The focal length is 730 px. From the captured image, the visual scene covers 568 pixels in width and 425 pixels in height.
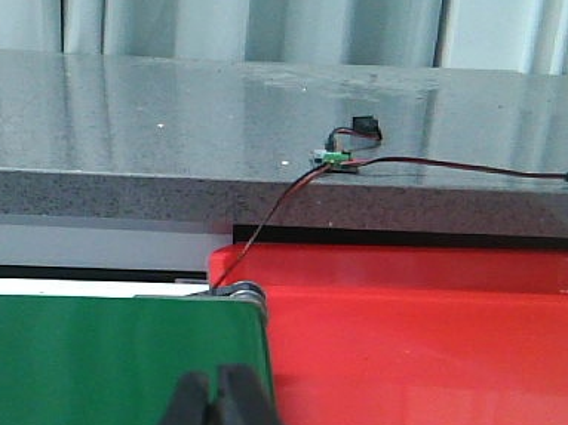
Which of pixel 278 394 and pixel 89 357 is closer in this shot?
pixel 89 357

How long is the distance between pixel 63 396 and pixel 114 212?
0.836 ft

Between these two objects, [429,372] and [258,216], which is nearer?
[429,372]

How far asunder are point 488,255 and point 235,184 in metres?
0.212

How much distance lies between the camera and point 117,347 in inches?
14.65

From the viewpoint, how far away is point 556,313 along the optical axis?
602 mm

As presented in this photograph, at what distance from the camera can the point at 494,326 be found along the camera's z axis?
0.572 m

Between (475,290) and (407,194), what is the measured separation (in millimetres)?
104

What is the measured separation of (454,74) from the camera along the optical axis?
111.5cm

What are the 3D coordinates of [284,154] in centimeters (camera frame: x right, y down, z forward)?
(0.0, -5.1, 64.3)

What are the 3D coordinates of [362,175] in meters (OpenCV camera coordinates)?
(0.062, -0.030, 0.594)

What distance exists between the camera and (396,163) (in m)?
0.630

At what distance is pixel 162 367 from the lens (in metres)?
0.357

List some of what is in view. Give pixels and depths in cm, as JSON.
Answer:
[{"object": "red tray", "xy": [453, 348], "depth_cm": 53.5}]

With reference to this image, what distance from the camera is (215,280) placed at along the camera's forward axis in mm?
557

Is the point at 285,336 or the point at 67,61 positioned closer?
the point at 285,336

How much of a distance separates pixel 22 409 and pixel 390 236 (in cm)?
36.3

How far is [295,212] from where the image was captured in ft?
1.897
